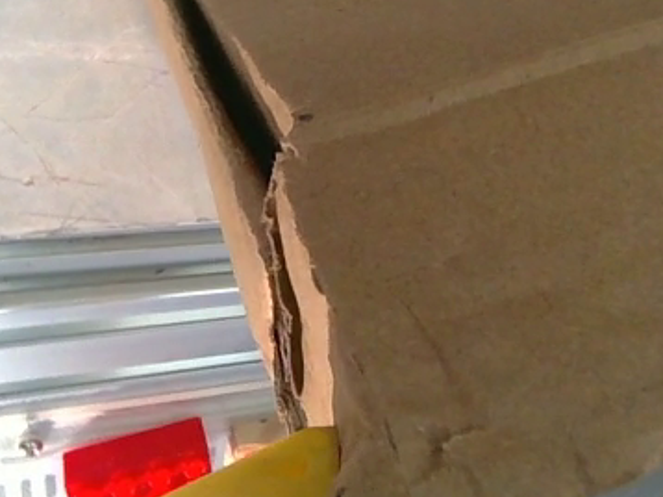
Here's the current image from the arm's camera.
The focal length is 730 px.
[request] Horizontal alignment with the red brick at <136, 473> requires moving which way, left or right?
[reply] left
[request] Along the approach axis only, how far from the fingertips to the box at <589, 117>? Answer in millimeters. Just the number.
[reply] 44
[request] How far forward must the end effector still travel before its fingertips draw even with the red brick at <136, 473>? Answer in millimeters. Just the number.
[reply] 170
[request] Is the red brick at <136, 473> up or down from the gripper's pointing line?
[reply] down
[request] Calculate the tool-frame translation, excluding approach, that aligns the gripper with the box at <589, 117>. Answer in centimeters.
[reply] 4.0 to the right / 3.2 up
